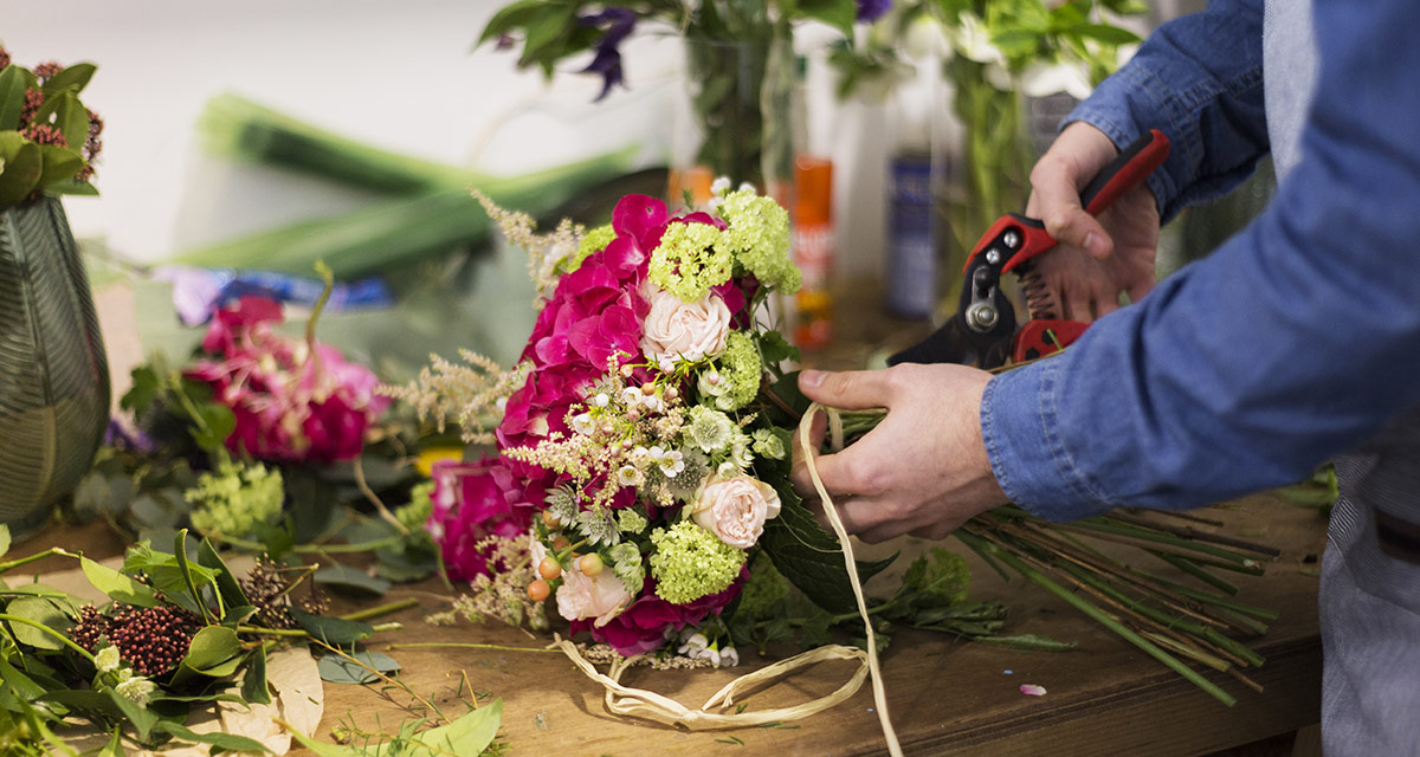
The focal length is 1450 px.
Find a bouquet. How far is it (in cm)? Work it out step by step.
Pixel: (716, 492)
Edge pixels: (425, 370), (1256, 662)
Apparent size = √((1256 - 425)² + (662 - 370)²) = 881 px
Real size ≈ 44.5 cm
Depth = focal length · real size / apparent size = 1450 · 44.5 / 881 = 73.2 cm
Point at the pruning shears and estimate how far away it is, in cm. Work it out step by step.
Pixel: (1015, 254)
Edge pixels: (924, 362), (1157, 129)
Apparent size = √((1157 - 924)² + (362 - 129)²) = 330 px
Real size ≈ 18.9 cm
Depth = focal length · real size / apparent size = 1450 · 18.9 / 330 = 83.0 cm
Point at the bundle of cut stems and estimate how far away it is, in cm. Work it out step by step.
Pixel: (1128, 586)
Edge pixels: (833, 445), (1264, 632)
Apparent size = √((1264 - 833)² + (632 - 445)²) = 470 px
Real size ≈ 25.6 cm
Depth = focal length · real size / apparent size = 1450 · 25.6 / 470 = 79.0 cm
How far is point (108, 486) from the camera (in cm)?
89.2
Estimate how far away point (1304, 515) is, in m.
0.90
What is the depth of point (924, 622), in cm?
77.7
